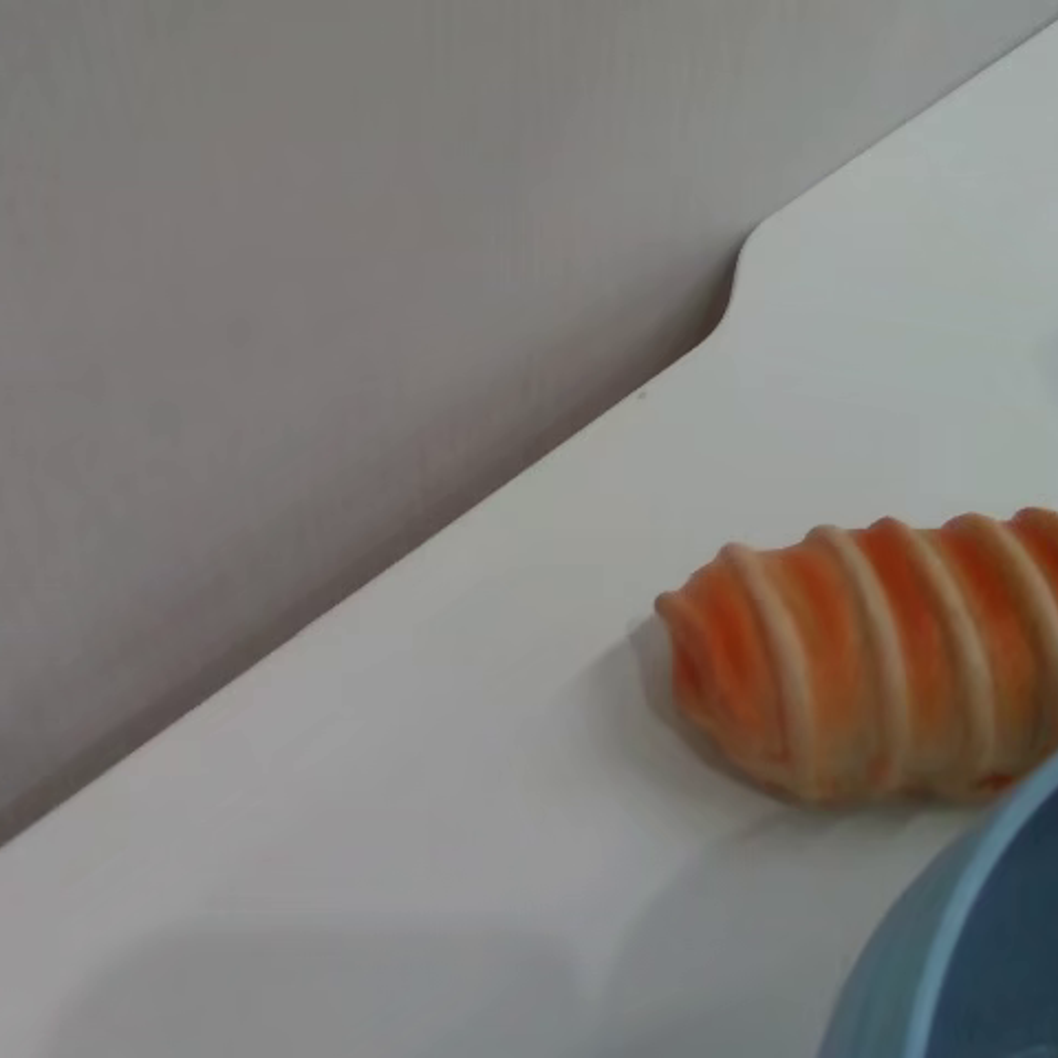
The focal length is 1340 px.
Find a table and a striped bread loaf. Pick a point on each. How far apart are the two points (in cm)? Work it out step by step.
Table: pixel (329, 838), depth ≈ 29.6 cm
Striped bread loaf: pixel (924, 653), depth ≈ 28.0 cm
Difference across the image ≈ 13.2 cm
Depth difference = 29.6 − 28.0 = 1.6 cm
Total distance = √(difference across the image² + depth difference²) = √(13.2² + 1.6²) = 13.3 cm
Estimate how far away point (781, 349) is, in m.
0.39
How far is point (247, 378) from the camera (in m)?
0.31
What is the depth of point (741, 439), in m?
0.37
